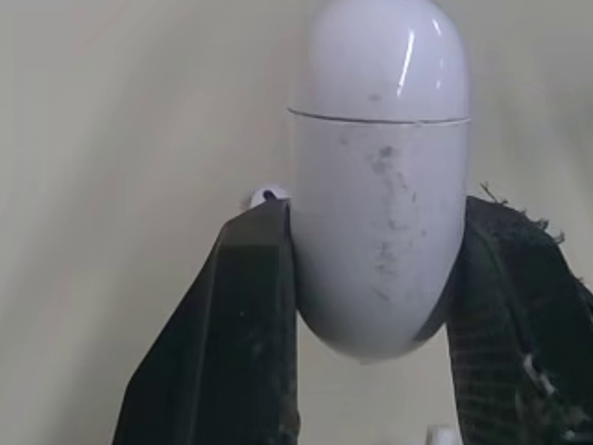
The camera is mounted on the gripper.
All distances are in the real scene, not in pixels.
Please compute the straight-line distance between pixel (163, 102) and pixel (157, 128). Reply in plain English.
Answer: Pixel (163, 102) and pixel (157, 128) are 0.019 meters apart.
Work out how far the rounded lid at (387, 47) is from pixel (61, 401). Reply in plain English.
Answer: The 3D distance between the rounded lid at (387, 47) and pixel (61, 401) comes to 0.151 meters.
If you stretched a string from pixel (37, 202) straight to pixel (560, 192), how long would it be? Reply in plain English.
Answer: A string stretched from pixel (37, 202) to pixel (560, 192) would measure 0.222 meters.
